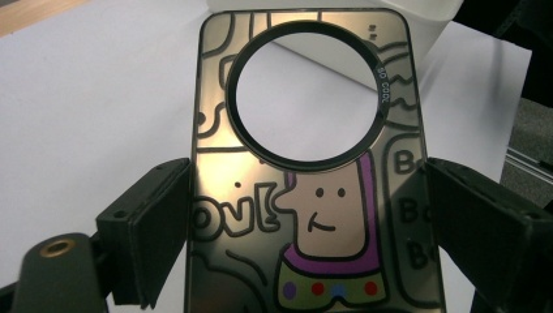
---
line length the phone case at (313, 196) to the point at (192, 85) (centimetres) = 24
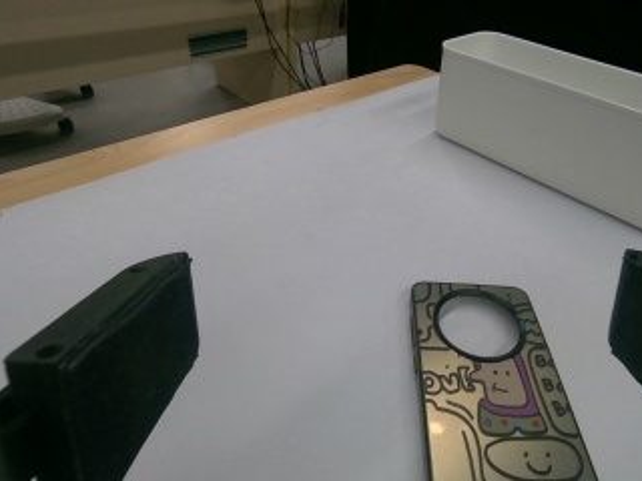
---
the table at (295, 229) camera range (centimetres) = 34
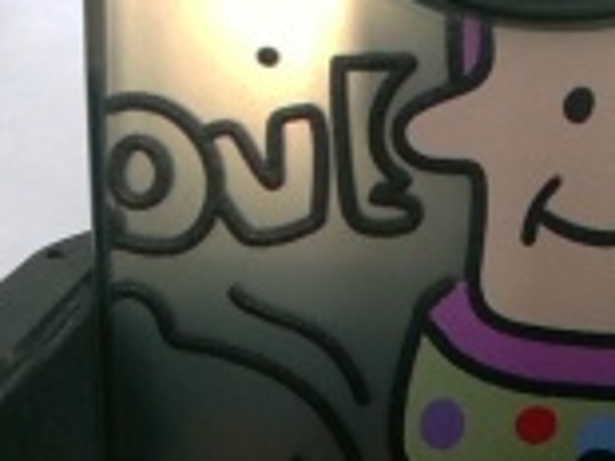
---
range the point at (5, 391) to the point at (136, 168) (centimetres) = 2
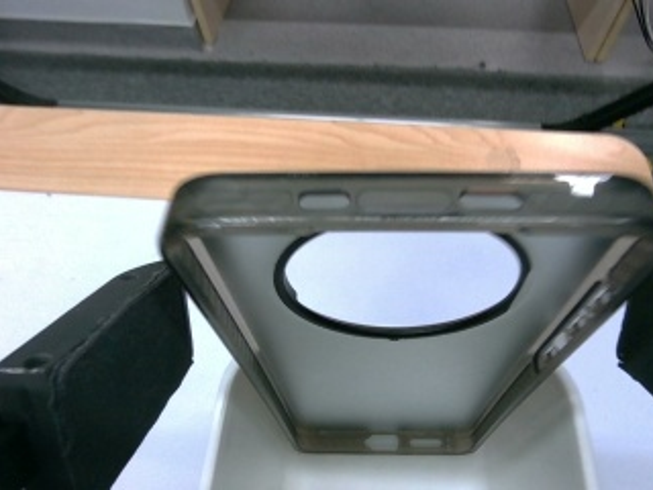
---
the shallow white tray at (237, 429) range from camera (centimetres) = 12
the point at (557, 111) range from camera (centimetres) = 120
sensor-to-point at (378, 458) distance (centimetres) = 19
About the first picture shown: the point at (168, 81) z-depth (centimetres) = 29
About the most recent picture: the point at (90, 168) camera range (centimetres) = 33
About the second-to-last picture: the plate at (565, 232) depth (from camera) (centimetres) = 7
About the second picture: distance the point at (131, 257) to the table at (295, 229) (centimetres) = 12
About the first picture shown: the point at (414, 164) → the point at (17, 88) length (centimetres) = 35
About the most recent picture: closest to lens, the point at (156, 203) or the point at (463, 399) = point at (463, 399)
